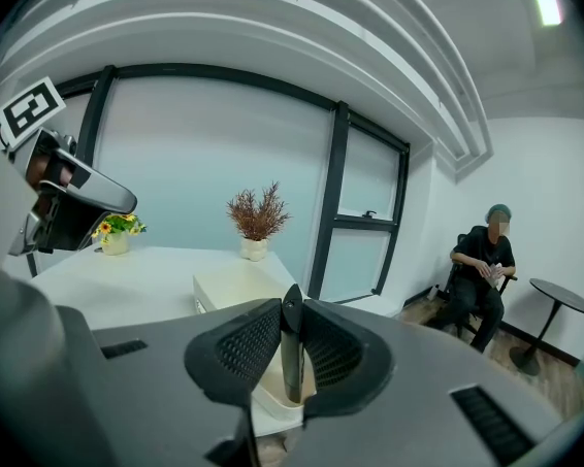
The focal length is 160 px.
I want to know how far pixel [409, 163] is from the camera. Report lengths in cm. Return JSON. -> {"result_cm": 127.1}
Is the separation between pixel [232, 179] and the camera under 60 cm? Return JSON. -> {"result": false}
Looking at this photo, what's the depth of pixel [312, 282]? Report lengths in cm. Return JSON. -> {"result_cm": 118.9}
How far is pixel [242, 230] from me, looking through this camera? Report lengths in cm. Return JSON. -> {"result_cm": 55.2}
Next, the distance between pixel [409, 163] and pixel [350, 168]. Report lengths in cm. Return JSON. -> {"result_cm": 76.0}
Camera distance of pixel [350, 142]? Report lengths in cm. Return JSON. -> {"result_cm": 108.3}
